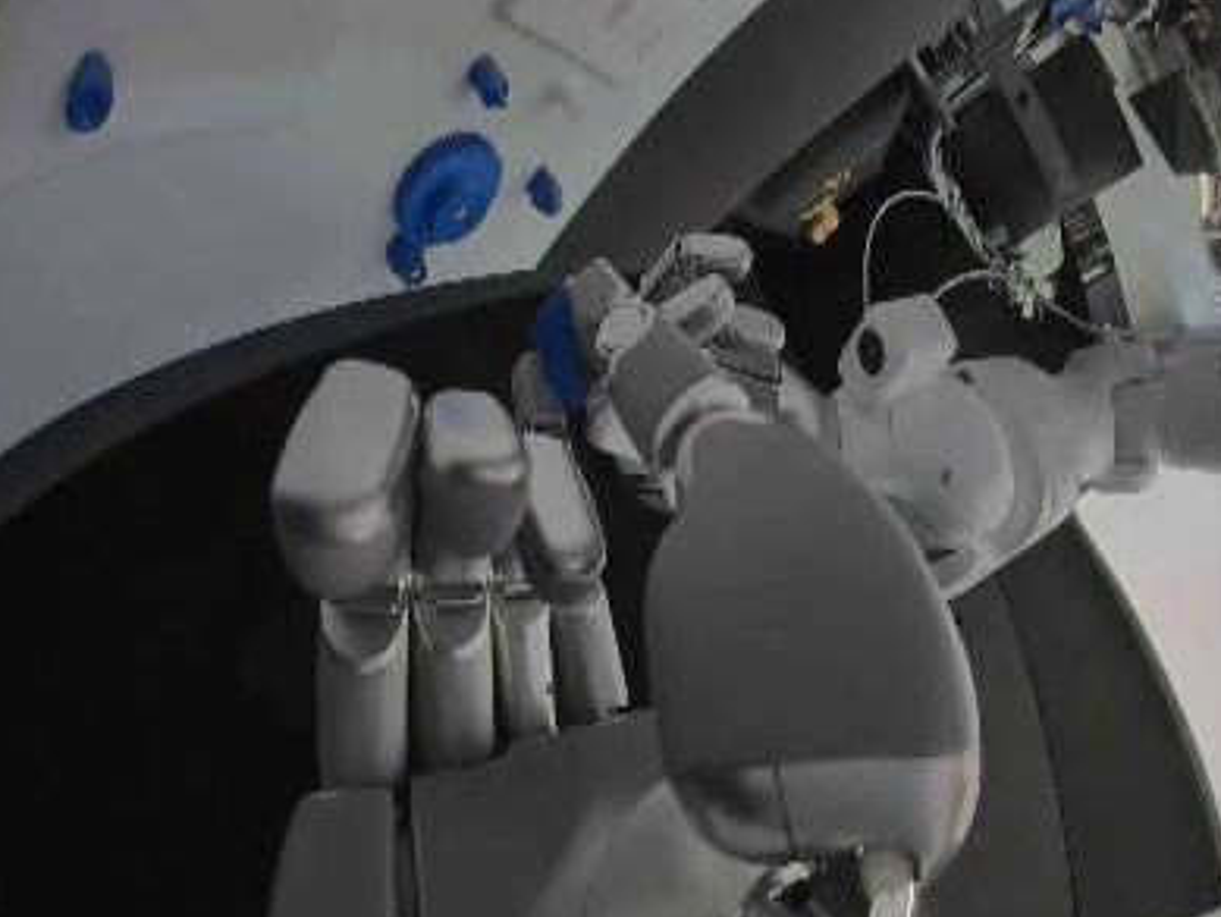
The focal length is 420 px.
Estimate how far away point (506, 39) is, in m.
0.140
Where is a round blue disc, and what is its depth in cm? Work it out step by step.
Location: (450, 193)
Edges: (419, 243), (474, 134)
Span in pixels = √((474 − 419)² + (243 − 134)²) = 122 px
Physical span ≈ 5.5 cm
Depth = focal length × physical span ÷ span in pixels = 420 × 5.5 ÷ 122 = 18.9 cm
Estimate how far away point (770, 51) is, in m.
0.270
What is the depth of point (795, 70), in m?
0.317
